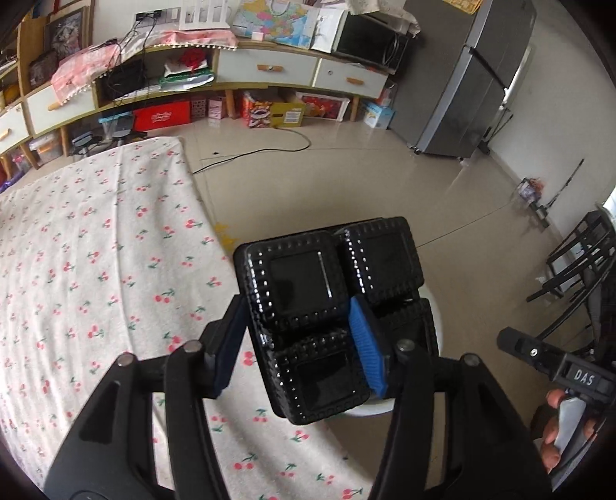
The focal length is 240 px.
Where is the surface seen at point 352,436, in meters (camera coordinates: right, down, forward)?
(0.118, 0.422, 0.372)

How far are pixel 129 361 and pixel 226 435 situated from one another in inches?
4.57

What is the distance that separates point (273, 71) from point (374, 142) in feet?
2.24

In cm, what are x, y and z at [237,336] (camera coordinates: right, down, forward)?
(-2.5, 3.9, 8.9)

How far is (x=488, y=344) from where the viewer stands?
0.57 metres

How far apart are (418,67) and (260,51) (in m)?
0.95

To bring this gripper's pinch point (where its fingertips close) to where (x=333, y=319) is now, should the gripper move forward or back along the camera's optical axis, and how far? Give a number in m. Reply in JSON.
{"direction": "back", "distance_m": 0.021}

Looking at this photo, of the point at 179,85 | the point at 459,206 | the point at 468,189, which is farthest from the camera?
the point at 468,189

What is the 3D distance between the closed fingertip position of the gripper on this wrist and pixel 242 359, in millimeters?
82

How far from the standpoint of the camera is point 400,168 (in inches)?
43.39

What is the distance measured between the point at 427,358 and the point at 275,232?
612mm

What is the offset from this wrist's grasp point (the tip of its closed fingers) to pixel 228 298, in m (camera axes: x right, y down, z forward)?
(-0.061, 0.015, 0.066)

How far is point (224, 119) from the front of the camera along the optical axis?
3.361 feet

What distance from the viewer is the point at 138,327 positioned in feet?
0.50

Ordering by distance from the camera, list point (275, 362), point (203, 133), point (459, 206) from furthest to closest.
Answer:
point (459, 206)
point (203, 133)
point (275, 362)

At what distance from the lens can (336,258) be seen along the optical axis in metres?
0.12

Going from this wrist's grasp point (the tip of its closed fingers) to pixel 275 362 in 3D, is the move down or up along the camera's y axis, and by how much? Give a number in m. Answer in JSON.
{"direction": "down", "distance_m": 0.022}

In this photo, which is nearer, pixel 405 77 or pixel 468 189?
pixel 405 77

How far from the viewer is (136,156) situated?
0.891ft

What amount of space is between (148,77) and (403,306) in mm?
1243

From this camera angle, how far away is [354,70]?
38.67 inches

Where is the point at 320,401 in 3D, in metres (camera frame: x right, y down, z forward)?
(0.011, 0.080, 0.098)

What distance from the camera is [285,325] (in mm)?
104

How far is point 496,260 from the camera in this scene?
33.82 inches

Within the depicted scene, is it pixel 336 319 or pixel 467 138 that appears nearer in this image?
pixel 336 319

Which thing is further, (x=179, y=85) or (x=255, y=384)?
(x=179, y=85)

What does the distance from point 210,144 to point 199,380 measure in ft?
3.21
